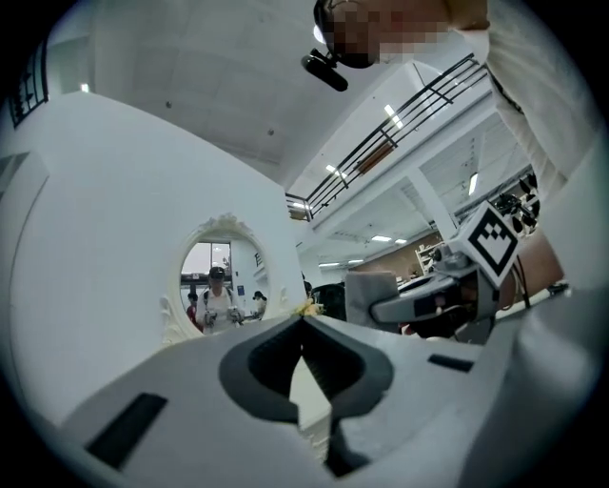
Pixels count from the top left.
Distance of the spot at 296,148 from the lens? 4.11 m
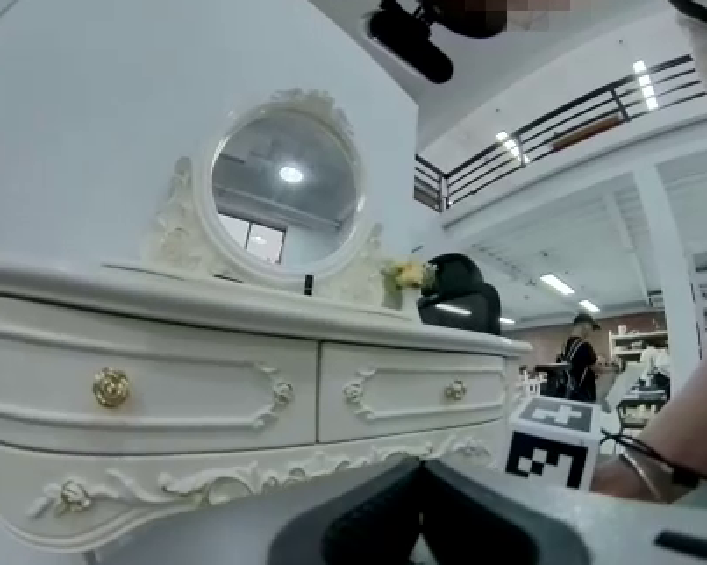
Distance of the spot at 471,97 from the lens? 3.71 m
